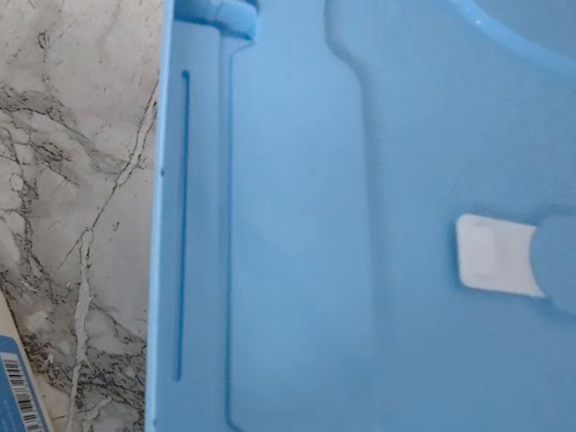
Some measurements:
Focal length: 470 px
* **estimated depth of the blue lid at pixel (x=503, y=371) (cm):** 13
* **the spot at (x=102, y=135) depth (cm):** 27
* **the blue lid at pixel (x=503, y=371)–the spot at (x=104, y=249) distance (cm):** 20
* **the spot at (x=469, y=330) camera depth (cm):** 13
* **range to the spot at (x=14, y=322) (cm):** 24
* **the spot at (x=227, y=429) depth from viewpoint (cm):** 10
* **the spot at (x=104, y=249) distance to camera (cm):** 25
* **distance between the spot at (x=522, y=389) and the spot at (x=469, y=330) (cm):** 2
